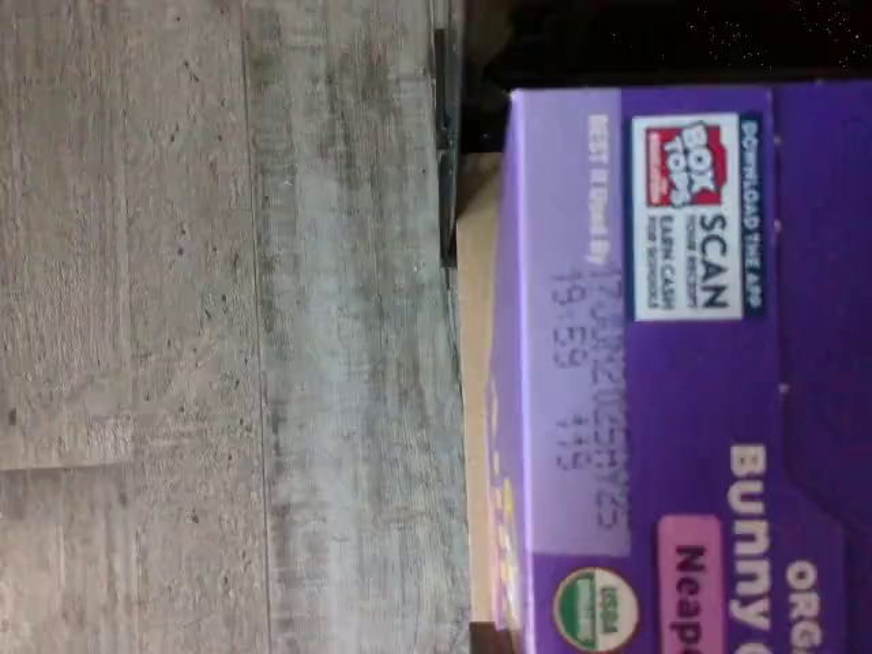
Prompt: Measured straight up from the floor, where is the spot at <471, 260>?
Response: About 2.9 in.

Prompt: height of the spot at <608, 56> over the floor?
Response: About 5.5 in.

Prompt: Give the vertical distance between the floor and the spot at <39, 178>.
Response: About 0.0 in.

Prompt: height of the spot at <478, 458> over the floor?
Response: About 2.8 in.

